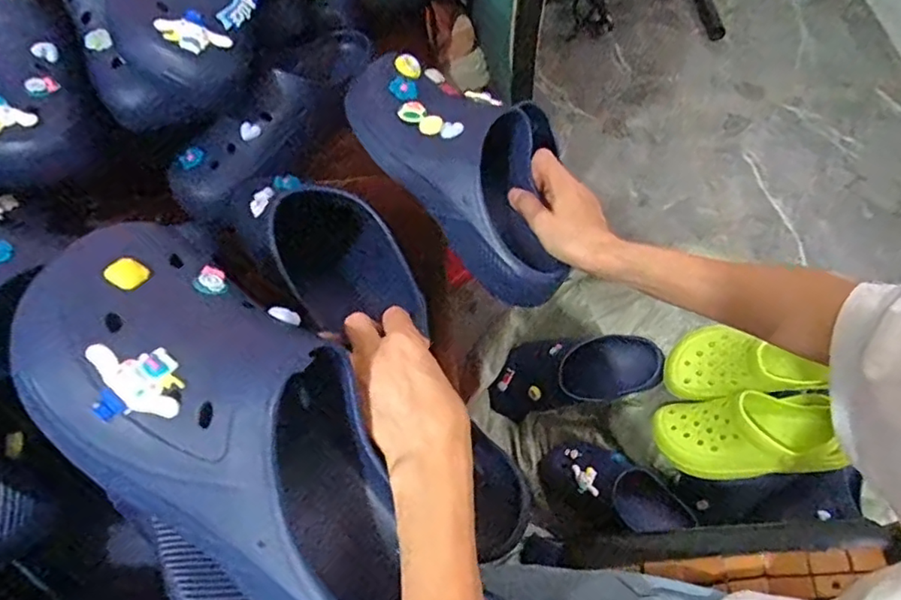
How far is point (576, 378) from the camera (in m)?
0.950
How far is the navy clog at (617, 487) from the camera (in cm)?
95.0
